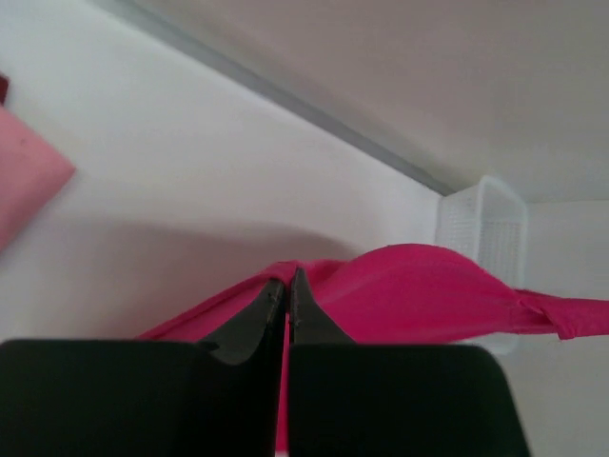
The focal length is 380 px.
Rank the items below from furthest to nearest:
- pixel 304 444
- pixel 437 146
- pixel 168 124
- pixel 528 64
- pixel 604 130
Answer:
pixel 437 146 > pixel 604 130 > pixel 168 124 > pixel 528 64 > pixel 304 444

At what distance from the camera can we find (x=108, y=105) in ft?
1.232

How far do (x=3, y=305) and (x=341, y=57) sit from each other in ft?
1.331

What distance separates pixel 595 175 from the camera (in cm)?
63.1

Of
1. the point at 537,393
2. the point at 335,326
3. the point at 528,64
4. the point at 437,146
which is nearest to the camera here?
the point at 335,326

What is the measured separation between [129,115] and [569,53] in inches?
17.00

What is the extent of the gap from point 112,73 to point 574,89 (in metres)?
0.482

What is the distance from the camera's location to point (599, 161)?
56.3cm

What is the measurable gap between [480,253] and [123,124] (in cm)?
84.0

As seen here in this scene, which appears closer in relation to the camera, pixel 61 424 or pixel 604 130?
pixel 61 424

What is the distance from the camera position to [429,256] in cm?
27.4

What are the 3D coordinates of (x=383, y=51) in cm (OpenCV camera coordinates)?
(8.3, -18.8, 38.9)

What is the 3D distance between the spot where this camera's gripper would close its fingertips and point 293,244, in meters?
0.390

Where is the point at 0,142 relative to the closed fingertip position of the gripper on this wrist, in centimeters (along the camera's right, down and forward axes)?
(-22.2, -8.4, 12.8)

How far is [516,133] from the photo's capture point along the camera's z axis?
1.703 feet

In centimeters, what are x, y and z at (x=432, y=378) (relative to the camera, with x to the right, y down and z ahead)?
(1.1, 1.3, 3.2)

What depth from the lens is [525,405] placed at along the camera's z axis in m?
0.809

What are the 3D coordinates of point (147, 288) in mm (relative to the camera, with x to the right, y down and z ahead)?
(-170, 60, 402)

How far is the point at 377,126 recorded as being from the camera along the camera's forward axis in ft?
1.892

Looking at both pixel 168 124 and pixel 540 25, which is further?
pixel 168 124

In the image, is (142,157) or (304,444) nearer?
(304,444)

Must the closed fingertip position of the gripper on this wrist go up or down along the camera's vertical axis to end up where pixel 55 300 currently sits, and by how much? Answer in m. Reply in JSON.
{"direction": "down", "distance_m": 0.047}

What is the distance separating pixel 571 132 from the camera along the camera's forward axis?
0.488 m

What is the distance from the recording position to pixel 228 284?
1.537 feet

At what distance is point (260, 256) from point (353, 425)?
1.555 ft

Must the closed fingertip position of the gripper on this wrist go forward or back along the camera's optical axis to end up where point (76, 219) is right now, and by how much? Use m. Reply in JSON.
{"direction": "forward", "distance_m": 0.207}

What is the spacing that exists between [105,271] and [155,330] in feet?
0.262
